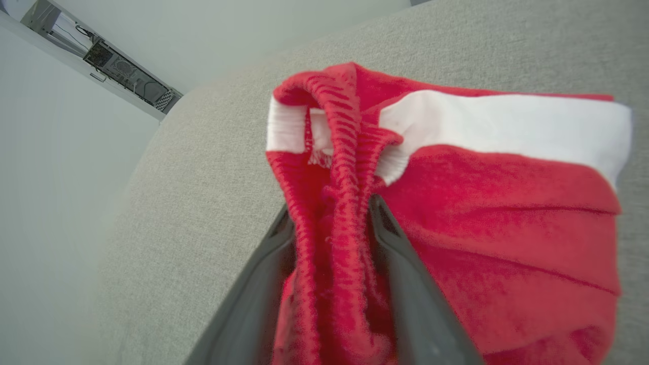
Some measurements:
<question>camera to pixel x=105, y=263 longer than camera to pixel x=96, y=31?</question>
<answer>No</answer>
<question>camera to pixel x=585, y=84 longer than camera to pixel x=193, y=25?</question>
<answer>No</answer>
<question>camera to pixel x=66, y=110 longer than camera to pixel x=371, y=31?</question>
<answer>Yes</answer>
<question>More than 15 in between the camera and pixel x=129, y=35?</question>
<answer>Yes</answer>
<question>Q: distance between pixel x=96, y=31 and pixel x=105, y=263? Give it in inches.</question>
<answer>The distance separating pixel x=96, y=31 and pixel x=105, y=263 is roughly 32.5 in.</answer>
